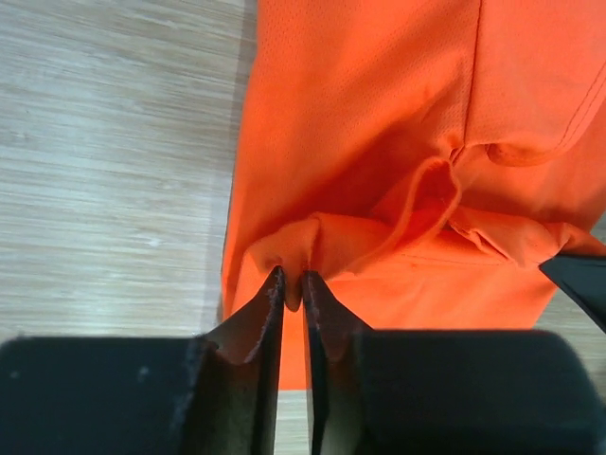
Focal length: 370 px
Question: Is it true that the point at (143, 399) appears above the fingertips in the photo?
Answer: no

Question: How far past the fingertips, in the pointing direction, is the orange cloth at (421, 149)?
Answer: approx. 4.7 cm

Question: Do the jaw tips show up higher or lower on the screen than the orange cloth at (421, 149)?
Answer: lower

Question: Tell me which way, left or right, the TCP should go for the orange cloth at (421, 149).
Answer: right

